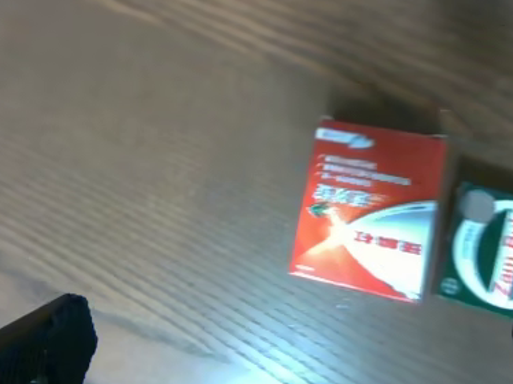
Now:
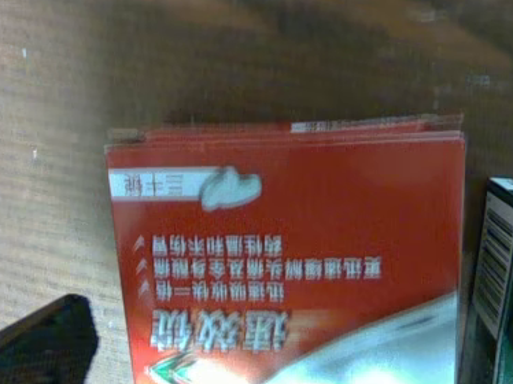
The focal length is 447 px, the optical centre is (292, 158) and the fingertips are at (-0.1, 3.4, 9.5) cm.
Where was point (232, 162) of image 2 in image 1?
[364, 133]
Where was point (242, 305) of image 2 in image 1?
[353, 187]
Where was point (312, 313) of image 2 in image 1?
[380, 195]
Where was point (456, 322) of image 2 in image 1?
[432, 214]
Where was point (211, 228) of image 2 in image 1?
[350, 155]
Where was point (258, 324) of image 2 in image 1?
[357, 195]
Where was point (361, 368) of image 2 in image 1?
[392, 222]
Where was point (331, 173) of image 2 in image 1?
[398, 144]
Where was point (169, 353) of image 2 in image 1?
[319, 201]
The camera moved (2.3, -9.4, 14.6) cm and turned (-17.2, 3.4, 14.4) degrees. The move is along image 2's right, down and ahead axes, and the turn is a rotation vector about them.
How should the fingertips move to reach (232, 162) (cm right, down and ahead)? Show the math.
Same point in image 1: (364, 133)
Lens distortion: small
Without the rotation = (364, 133) rotated by (17.2, -3.4, -14.4) degrees = (315, -21)
Disparity in y = -21 - 162 = -183 px
Pixels from centre = -21 - 158 = -179 px
Depth = (focal length * move down - pixels from centre * move ahead) / disparity = (447 * (-9.4) - (-179) * 14.6) / (-183) = (-4201.8 - (-2613.4)) / (-183) = -1588.4 / (-183) = 8.7 cm
Right of the camera = (x - centre x) * depth / focal length = (232 - 292) * 8.7 / 447 = -1.2 cm
Down from the camera = (y - centre y) * depth / focal length = (162 - 158) * 8.7 / 447 = 0.1 cm
From the fingertips = (right, down, depth) - fingertips = (-1.2, 0.1, 8.7) - (-0.1, 3.4, 9.5) = (-1.1, -3.3, -0.8) cm
If I closed now, would that point be between the fingertips? no
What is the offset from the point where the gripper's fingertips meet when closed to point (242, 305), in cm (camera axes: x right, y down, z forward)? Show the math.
Same point in image 1: (353, 187)
Lens distortion: small
Without the rotation = (353, 187) rotated by (17.2, -3.4, -14.4) degrees = (316, 39)
Disparity in y = 39 - 305 = -266 px
Pixels from centre = 39 - 158 = -119 px
Depth = (focal length * move down - pixels from centre * move ahead) / disparity = (447 * (-9.4) - (-119) * 14.6) / (-266) = (-4201.8 - (-1737.4)) / (-266) = -2464.4 / (-266) = 9.3 cm
Right of the camera = (x - centre x) * depth / focal length = (242 - 292) * 9.3 / 447 = -1.0 cm
Down from the camera = (y - centre y) * depth / focal length = (305 - 158) * 9.3 / 447 = 3.1 cm
From the fingertips = (right, down, depth) - fingertips = (-1.0, 3.1, 9.3) - (-0.1, 3.4, 9.5) = (-0.9, -0.3, -0.2) cm
If I closed now, would that point be between the fingertips? yes
